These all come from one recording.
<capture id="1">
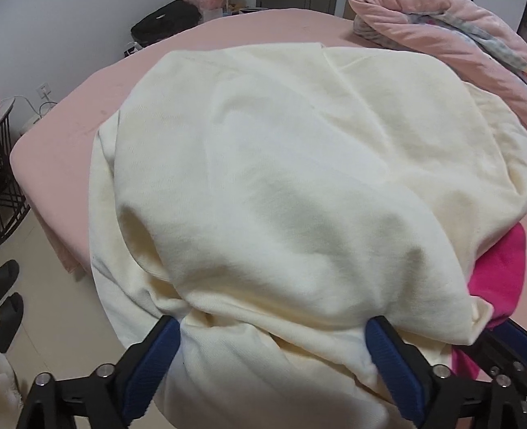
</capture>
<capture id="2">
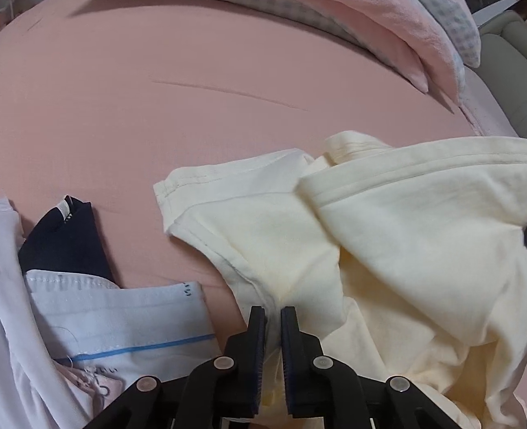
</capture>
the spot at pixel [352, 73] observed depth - 353 mm
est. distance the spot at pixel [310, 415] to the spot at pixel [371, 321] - 99 mm
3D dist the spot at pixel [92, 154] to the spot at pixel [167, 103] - 88 mm
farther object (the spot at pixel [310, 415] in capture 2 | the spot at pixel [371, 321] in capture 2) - the spot at pixel [371, 321] in capture 2
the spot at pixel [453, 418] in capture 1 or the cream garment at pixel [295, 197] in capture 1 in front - the spot at pixel [453, 418] in capture 1
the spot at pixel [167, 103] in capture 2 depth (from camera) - 220 mm
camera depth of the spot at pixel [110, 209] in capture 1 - 119 mm
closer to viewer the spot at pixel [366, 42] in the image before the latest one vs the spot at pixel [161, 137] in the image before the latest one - the spot at pixel [161, 137] in the image before the latest one
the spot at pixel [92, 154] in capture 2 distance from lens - 178 mm
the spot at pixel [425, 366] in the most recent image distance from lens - 144 mm
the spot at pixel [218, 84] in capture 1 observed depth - 122 mm
